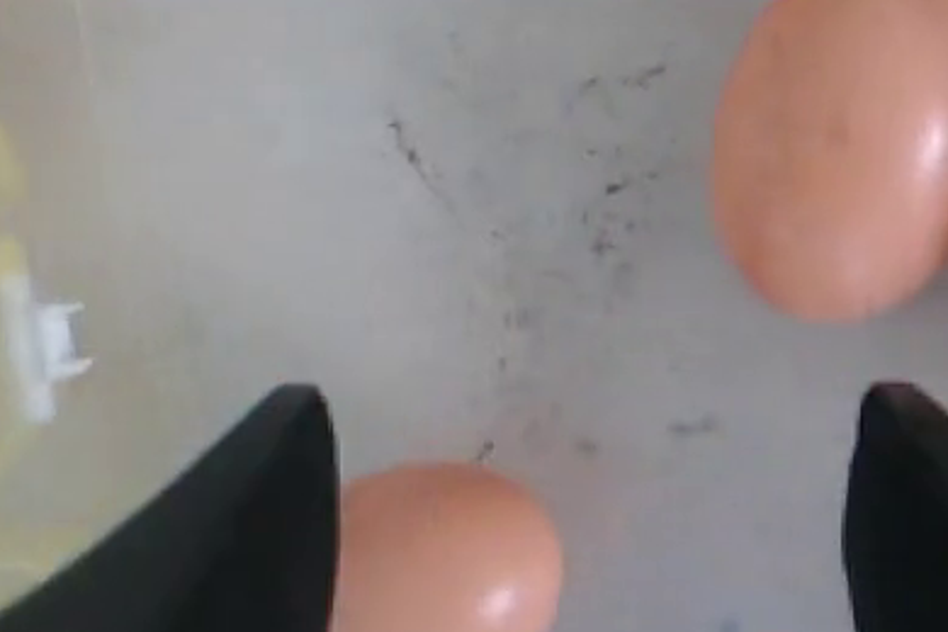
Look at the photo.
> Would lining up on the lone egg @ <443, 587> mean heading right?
No.
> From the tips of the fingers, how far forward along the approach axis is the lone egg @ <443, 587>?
0.053 m.
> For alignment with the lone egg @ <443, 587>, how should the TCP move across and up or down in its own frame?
Left 0.023 m and down 0.059 m.
